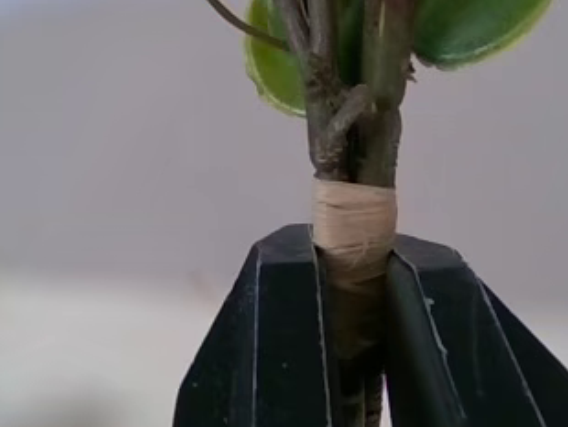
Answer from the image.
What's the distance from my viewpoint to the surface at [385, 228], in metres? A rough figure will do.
0.09
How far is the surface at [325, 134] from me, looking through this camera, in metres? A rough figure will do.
0.09
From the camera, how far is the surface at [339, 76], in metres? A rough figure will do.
0.09
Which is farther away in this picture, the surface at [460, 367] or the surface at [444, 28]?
surface at [444, 28]
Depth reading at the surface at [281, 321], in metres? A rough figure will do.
0.07
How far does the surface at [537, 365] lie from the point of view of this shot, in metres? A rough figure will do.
0.07
